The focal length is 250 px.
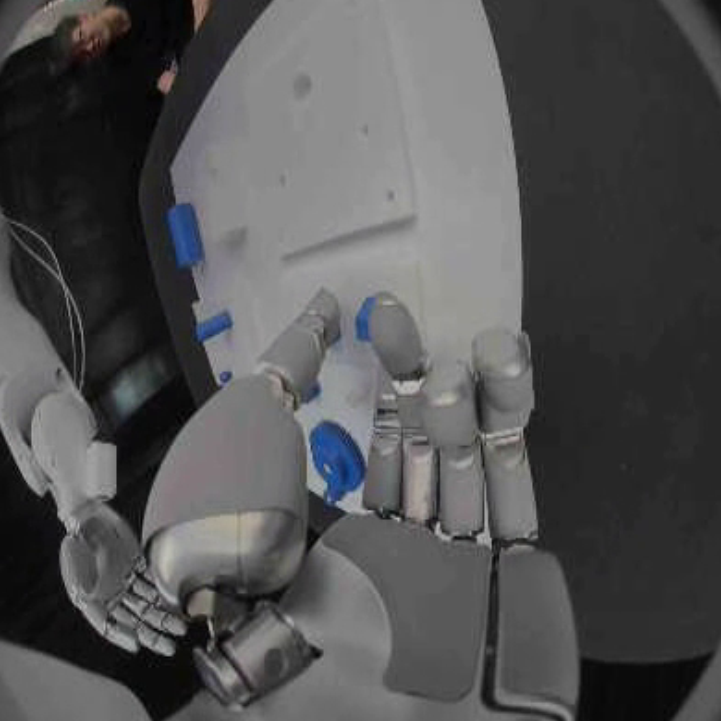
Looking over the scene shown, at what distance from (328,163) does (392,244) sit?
0.172 ft

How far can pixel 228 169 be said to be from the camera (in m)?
0.17

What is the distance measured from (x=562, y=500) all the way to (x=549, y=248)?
0.380 ft

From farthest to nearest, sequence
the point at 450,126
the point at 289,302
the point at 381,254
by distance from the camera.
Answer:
the point at 289,302, the point at 381,254, the point at 450,126

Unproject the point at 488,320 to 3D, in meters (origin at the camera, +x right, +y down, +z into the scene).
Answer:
(0.062, -0.016, 0.112)

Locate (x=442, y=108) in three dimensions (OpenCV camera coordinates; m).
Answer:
(0.037, -0.092, 0.089)

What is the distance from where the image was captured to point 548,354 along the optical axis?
10.1cm

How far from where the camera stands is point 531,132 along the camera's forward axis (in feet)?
0.24

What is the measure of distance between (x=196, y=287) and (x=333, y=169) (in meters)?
0.27

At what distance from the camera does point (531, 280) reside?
97mm

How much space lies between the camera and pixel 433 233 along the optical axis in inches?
4.47

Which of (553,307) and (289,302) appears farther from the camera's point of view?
(289,302)

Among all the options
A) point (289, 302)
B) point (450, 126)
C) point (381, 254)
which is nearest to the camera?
point (450, 126)

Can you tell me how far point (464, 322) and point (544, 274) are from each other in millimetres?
43

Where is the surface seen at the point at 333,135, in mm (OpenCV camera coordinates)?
(-14, -98, 116)

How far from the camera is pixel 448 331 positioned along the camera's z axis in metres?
0.13

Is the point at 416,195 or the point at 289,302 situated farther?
the point at 289,302

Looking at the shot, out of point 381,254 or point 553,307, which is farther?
point 381,254

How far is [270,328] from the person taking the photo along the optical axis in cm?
21.2

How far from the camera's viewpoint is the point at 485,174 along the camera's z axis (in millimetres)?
91

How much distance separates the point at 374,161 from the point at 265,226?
103 mm

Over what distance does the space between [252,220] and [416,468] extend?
188 mm

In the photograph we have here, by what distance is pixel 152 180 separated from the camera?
12.74 inches
